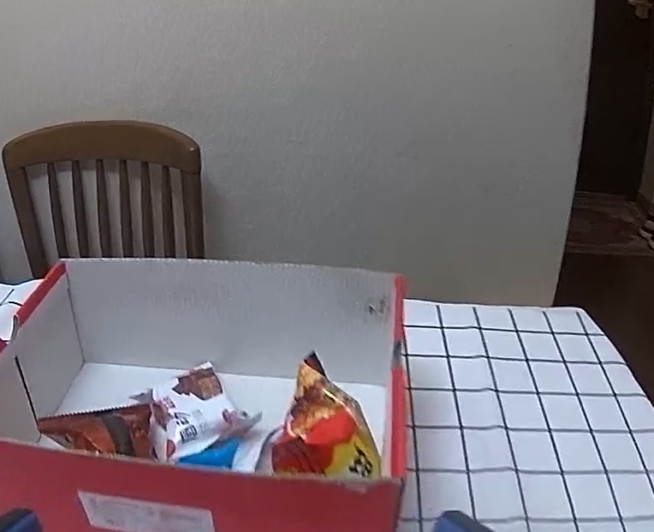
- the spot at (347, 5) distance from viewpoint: 43.6 inches
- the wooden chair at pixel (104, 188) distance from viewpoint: 48.1 inches
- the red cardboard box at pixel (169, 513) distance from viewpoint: 12.5 inches
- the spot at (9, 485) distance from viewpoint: 12.8 inches
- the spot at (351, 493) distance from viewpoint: 11.5 inches
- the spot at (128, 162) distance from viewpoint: 47.0 inches
